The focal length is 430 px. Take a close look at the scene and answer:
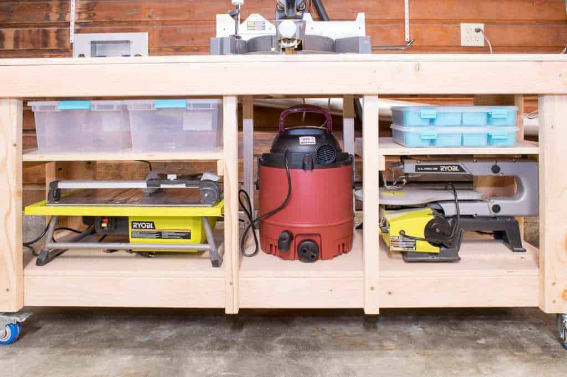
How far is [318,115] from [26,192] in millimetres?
1545

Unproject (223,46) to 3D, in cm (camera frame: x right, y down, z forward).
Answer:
(-17, -40, 118)

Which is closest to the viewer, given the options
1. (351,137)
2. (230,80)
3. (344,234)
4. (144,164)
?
(230,80)

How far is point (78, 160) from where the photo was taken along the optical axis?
1.09 meters

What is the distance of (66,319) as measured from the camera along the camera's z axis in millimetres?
1273

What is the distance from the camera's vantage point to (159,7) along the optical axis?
2.06 m

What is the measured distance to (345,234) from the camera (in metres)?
1.23

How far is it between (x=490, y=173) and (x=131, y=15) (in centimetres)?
176

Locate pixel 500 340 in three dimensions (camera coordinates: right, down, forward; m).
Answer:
(0.57, 0.40, 1.13)

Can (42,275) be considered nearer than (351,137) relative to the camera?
Yes

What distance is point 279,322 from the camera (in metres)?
1.25

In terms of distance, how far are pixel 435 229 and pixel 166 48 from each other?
1.55 meters

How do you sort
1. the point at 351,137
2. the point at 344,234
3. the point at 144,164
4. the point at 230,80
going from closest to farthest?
the point at 230,80
the point at 344,234
the point at 351,137
the point at 144,164

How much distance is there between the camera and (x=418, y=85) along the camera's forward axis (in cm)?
104

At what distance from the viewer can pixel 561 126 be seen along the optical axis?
104cm

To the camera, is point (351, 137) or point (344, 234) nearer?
point (344, 234)

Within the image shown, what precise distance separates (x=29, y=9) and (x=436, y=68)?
6.61 ft

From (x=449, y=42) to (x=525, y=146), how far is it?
1101mm

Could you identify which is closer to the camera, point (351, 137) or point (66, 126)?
point (66, 126)

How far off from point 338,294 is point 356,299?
5 centimetres

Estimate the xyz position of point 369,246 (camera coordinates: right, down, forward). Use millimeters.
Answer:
(219, 148, 1081)

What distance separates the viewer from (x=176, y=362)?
104 cm

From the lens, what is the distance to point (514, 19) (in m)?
2.05
